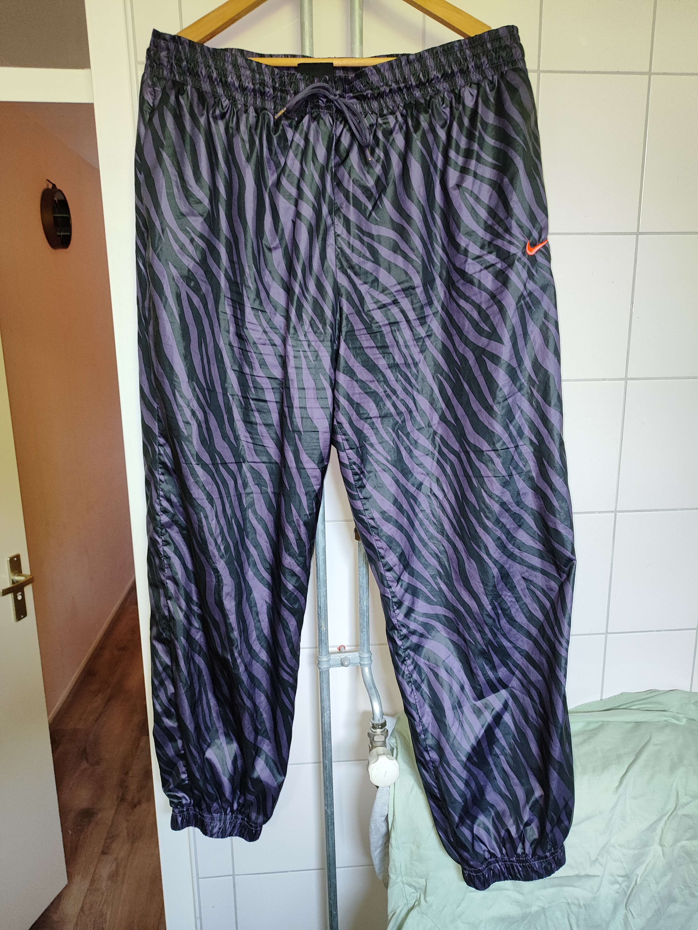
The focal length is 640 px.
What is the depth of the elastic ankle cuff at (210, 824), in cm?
96.7
